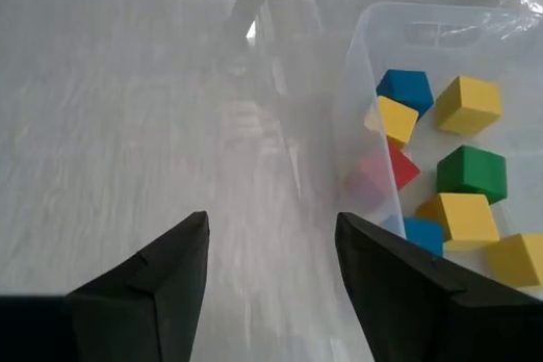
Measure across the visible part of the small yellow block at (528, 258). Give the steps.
Actual size: about 3.0 cm
Endpoints: (528, 233), (528, 285)
Apparent size = 285 - 233 = 52 px
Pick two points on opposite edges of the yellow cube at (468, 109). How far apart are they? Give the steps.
Actual size: about 4.1 cm
Endpoints: (463, 134), (475, 79)
Apparent size = sqrt((475 - 463)^2 + (134 - 79)^2) = 56 px
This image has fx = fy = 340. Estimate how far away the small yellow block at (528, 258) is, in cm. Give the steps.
Depth = focal length * actual size / apparent size = 340 * 3.0 / 52 = 19.6 cm
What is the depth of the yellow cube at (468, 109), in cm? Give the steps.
Depth = focal length * actual size / apparent size = 340 * 4.1 / 56 = 24.9 cm
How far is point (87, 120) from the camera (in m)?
0.258
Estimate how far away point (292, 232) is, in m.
0.229
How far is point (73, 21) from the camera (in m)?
0.302
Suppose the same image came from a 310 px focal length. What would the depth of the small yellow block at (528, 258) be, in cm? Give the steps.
Depth = focal length * actual size / apparent size = 310 * 3.0 / 52 = 17.9 cm
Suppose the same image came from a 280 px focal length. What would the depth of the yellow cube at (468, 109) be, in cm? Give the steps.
Depth = focal length * actual size / apparent size = 280 * 4.1 / 56 = 20.5 cm
